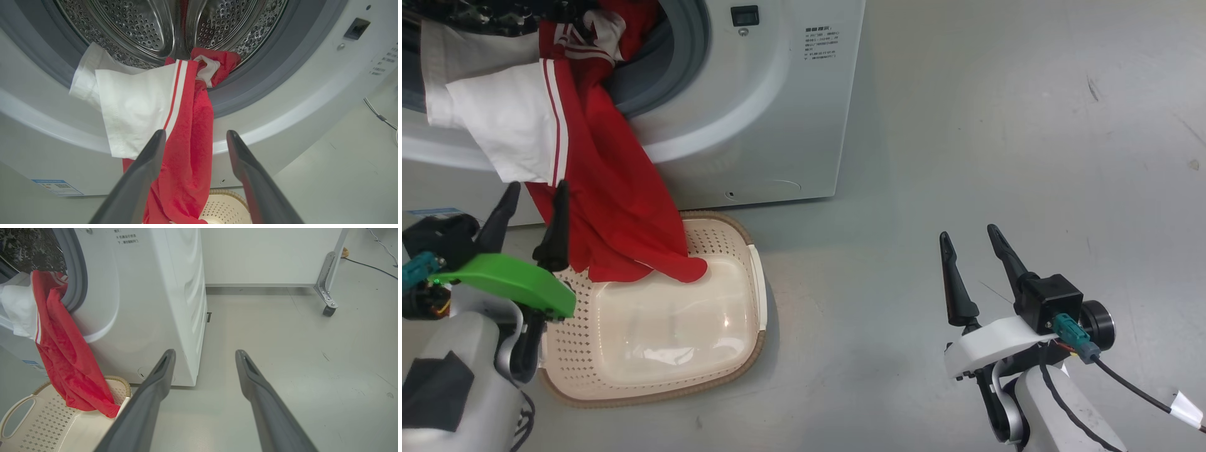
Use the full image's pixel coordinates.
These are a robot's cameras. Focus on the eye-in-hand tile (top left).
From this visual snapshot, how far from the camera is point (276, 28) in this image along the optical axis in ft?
0.63

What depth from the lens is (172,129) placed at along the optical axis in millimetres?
201

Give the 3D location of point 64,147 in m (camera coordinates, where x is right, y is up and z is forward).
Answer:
(-0.193, -0.054, 0.215)

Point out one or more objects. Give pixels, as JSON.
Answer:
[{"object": "steel drum", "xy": [136, 21]}, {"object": "grey rubber ring", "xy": [264, 61]}]

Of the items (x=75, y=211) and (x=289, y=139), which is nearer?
(x=289, y=139)

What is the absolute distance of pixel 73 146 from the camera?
0.705ft

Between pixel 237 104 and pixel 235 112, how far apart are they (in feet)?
0.07

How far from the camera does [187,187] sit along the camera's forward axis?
0.26 metres

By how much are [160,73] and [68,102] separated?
118mm

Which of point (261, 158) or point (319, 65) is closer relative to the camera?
point (319, 65)

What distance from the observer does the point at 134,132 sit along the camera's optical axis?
0.656 feet

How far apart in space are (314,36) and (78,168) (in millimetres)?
396

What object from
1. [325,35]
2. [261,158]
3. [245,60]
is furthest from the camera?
[261,158]

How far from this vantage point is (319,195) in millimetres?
475

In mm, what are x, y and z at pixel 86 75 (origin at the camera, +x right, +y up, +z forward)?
(-131, 41, 176)

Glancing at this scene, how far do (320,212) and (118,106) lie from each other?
61.5 cm

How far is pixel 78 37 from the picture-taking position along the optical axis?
0.632ft

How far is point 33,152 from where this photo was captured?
8.46 inches
